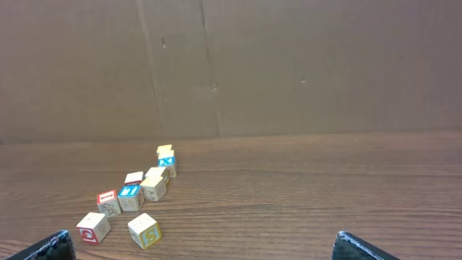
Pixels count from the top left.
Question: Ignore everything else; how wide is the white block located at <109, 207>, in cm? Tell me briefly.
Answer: The white block located at <109, 207> is roughly 3.2 centimetres across.

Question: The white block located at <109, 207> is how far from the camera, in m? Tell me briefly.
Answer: Measured from the camera, the white block located at <109, 207> is 0.423 metres away.

